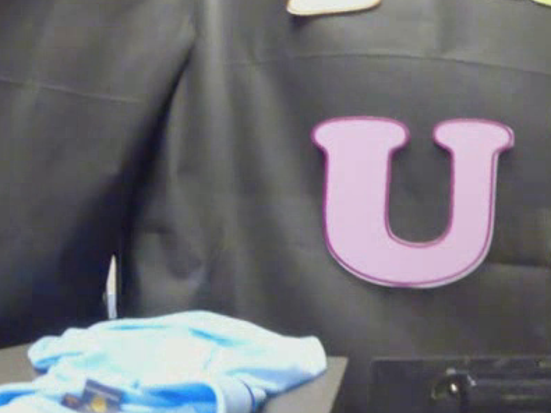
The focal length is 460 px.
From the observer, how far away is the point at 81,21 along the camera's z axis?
64.9 cm

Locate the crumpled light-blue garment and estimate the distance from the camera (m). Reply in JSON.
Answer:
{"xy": [152, 398], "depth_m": 0.281}

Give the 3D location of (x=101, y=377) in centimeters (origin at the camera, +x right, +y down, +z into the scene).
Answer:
(-13.7, 13.4, 30.2)

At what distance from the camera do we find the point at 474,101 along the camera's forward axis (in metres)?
0.69

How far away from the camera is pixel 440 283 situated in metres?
0.66

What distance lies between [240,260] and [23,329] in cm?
38.2

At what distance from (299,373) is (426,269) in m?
0.35

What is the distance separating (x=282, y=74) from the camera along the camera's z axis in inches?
31.08

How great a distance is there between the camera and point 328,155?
740 millimetres

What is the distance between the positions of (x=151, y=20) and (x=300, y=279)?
60.6 cm

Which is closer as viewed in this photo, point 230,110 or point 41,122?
point 41,122

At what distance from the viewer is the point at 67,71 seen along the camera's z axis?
2.085ft

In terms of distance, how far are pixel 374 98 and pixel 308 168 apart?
17.2 centimetres

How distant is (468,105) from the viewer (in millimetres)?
692

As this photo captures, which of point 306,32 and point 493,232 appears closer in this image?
point 493,232

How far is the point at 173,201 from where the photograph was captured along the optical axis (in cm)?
76.9

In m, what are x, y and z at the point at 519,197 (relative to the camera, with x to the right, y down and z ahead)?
(0.379, -0.027, 0.648)
